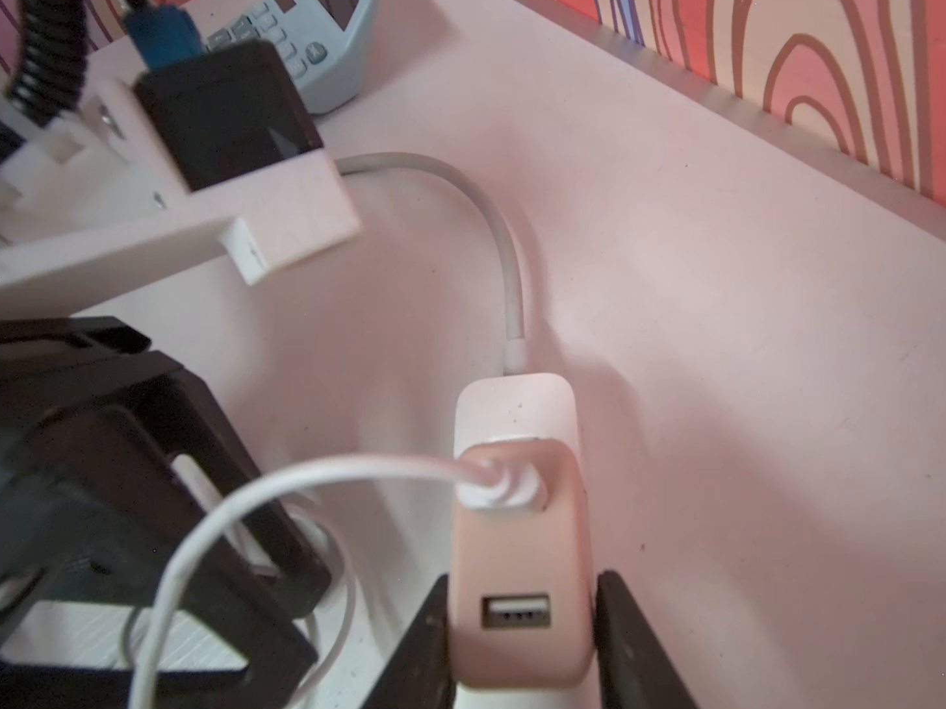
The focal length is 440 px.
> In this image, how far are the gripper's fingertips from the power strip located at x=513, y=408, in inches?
2.3in.
